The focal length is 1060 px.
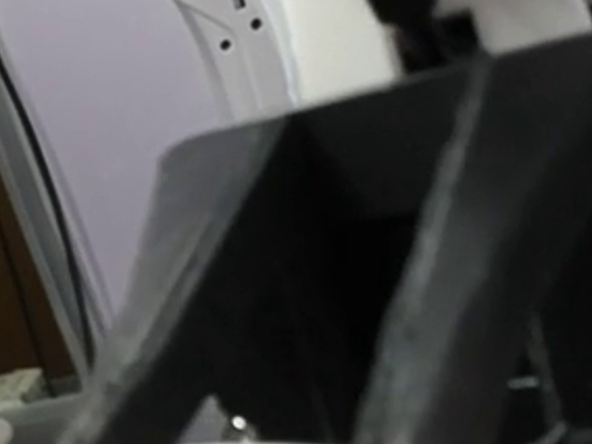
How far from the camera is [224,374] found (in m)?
0.13

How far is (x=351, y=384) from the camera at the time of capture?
15.6 centimetres

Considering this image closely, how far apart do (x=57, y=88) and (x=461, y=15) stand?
69.3cm

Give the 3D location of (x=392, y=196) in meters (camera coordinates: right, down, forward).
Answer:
(0.014, -0.004, 0.154)

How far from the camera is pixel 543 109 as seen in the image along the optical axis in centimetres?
12.3

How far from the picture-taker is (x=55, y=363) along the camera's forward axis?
920mm

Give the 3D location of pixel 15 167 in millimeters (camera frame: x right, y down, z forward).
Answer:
(-224, -43, 831)

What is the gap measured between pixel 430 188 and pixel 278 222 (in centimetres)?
2.3

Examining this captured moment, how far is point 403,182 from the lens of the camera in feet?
0.50

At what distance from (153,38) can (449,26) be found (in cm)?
65.3

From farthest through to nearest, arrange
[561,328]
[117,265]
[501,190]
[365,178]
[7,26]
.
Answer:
1. [117,265]
2. [7,26]
3. [365,178]
4. [561,328]
5. [501,190]

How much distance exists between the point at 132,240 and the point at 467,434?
77.8 cm

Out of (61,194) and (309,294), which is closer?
(309,294)

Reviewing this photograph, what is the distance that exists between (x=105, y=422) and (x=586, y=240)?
0.06 metres

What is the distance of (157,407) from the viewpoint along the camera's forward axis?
0.11m

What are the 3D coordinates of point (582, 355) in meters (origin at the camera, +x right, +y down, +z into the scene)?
(0.037, 0.017, 0.135)

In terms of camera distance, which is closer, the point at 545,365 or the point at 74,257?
the point at 545,365

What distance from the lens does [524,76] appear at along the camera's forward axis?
13.1cm

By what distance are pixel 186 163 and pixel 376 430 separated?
0.07 m

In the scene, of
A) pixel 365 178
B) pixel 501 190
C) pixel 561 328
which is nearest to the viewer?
pixel 501 190

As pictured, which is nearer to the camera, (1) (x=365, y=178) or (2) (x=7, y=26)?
(1) (x=365, y=178)

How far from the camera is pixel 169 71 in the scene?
80.5 cm

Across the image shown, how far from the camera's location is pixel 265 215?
0.468 ft
